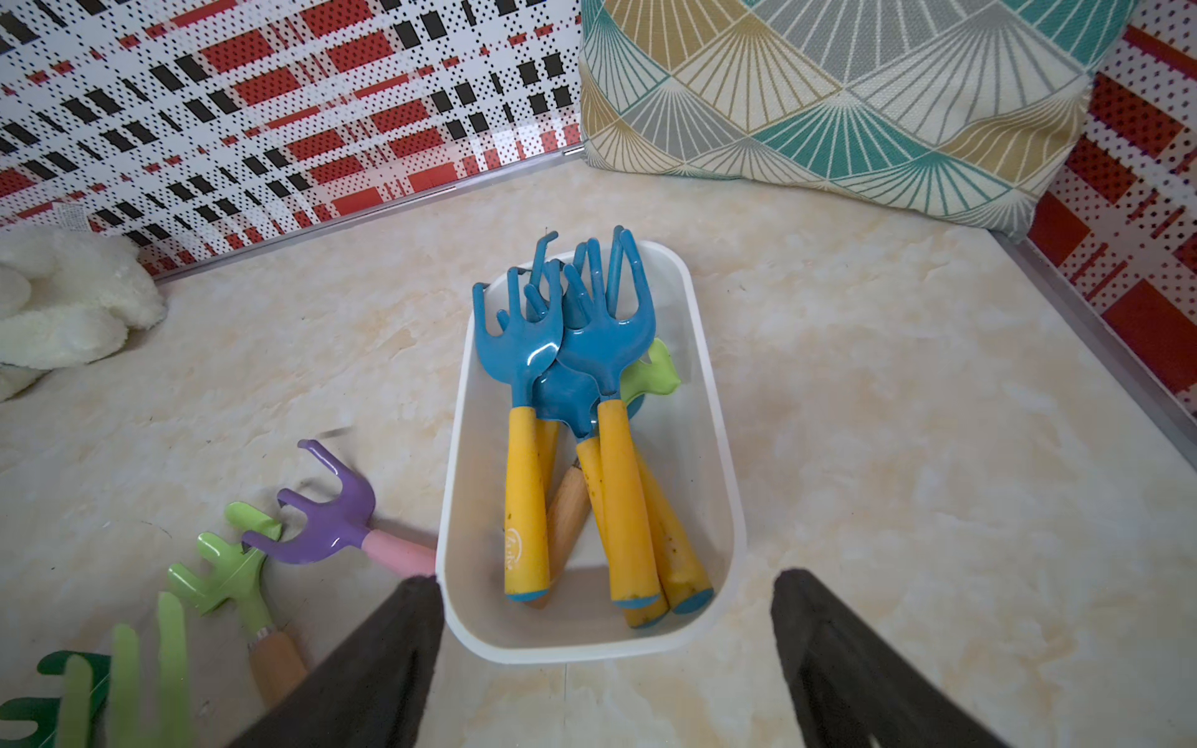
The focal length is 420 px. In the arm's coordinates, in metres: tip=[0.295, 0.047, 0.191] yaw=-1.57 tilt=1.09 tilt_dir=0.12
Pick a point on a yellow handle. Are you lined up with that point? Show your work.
Yellow handle: pixel (525, 536)
Going straight down, the gripper lands at: (660, 647)
Offset right in the image ≈ -0.072 m
Offset up in the image ≈ 0.051 m
Image right, in the arm's axes = (cos(yaw), sin(yaw)) = (cos(-1.57), sin(-1.57)) = (0.001, -1.000)
Image up, in the arm's axes = (-sin(yaw), cos(yaw)) = (1.000, 0.001)
Move = offset right × image right + offset up × image up = -0.072 × (0.001, -1.000) + 0.051 × (1.000, 0.001) = (0.051, 0.072) m
Target = tip + move = (0.295, 0.047) + (0.051, 0.072) = (0.346, 0.119) m
Length of the move = √(0.051² + 0.072²) = 0.088 m
Lined up (within 0.02 m)? 0.088 ≥ 0.02, so no
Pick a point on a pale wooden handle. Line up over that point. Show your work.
Pale wooden handle: pixel (280, 671)
Going straight down, the gripper lands at: (660, 647)
Offset right in the image ≈ -0.245 m
Offset up in the image ≈ -0.007 m
Image right, in the arm's axes = (cos(yaw), sin(yaw)) = (cos(-1.57), sin(-1.57)) = (0.001, -1.000)
Image up, in the arm's axes = (-sin(yaw), cos(yaw)) = (1.000, 0.001)
Move = offset right × image right + offset up × image up = -0.245 × (0.001, -1.000) + (-0.007) × (1.000, 0.001) = (-0.007, 0.245) m
Target = tip + move = (0.295, 0.047) + (-0.007, 0.245) = (0.288, 0.292) m
Length of the move = √((-0.007)² + 0.245²) = 0.245 m
Lined up already (within 0.02 m)? 0.245 ≥ 0.02, so no
